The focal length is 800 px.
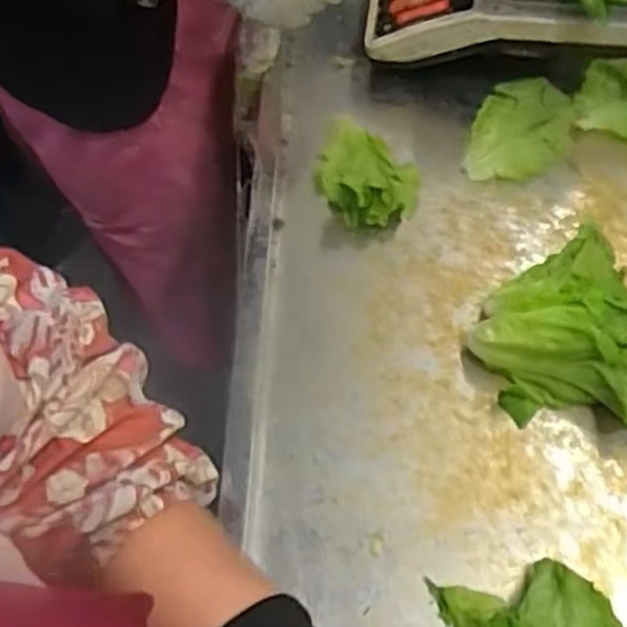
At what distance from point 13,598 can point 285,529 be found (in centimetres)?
30.2

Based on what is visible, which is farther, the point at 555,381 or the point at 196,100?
the point at 196,100

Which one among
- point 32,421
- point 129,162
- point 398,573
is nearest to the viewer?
point 32,421

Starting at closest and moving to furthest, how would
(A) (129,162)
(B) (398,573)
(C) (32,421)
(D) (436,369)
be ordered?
(C) (32,421), (B) (398,573), (D) (436,369), (A) (129,162)

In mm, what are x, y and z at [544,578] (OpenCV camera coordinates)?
(136, 154, 469)

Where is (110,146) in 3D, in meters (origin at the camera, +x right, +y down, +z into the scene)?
(-0.185, -0.155, 0.754)

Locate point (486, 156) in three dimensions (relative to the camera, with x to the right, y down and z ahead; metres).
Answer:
(0.140, -0.127, 0.628)

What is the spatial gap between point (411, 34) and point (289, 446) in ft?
1.12

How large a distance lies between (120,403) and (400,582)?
215 millimetres

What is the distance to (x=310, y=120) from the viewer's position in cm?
67.0

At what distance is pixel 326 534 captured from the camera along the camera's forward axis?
1.705 feet

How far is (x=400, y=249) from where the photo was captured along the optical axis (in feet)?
1.99

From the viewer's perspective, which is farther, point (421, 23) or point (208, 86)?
point (208, 86)

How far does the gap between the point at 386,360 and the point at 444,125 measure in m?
0.22

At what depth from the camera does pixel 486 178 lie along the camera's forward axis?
624mm

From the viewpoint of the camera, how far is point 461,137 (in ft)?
2.12

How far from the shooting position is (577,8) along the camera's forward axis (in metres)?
0.58

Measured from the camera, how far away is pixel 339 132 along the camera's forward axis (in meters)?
0.66

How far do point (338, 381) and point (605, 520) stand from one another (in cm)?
19.9

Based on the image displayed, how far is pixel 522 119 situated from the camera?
0.64m

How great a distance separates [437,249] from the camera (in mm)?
601

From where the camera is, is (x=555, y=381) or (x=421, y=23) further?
(x=421, y=23)

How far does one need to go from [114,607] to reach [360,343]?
0.34m
